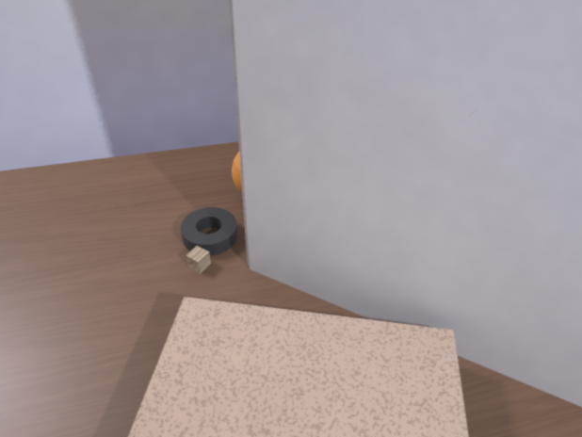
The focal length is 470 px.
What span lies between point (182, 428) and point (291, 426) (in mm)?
83

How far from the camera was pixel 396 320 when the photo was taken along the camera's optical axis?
48.0 centimetres

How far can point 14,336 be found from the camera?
47.7 cm

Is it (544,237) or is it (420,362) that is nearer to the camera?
(544,237)

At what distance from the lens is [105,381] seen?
0.442 m

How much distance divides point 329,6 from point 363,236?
7.92 inches

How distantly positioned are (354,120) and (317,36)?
0.222 feet

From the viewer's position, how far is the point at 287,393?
0.382 meters

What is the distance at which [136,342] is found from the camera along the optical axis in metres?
0.474

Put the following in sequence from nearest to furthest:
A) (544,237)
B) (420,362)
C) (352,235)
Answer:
(544,237)
(420,362)
(352,235)

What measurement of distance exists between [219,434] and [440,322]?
228 millimetres

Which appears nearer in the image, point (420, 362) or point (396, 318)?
point (420, 362)

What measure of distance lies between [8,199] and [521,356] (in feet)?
2.127

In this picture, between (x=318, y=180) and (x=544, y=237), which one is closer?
(x=544, y=237)

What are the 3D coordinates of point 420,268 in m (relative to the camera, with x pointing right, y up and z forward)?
(0.117, -0.045, 0.423)

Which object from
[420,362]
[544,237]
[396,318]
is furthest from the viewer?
[396,318]

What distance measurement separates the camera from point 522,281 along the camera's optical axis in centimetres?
37.9

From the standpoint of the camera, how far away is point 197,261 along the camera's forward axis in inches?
20.97

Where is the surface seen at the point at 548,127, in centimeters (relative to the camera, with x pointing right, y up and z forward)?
(16.4, 5.8, 29.9)

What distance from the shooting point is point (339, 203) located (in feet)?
1.387

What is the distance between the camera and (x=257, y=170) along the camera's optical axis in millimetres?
448

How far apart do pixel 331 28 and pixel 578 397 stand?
38.7 cm

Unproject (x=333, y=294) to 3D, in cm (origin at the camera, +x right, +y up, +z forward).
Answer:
(4.6, -8.1, 50.3)
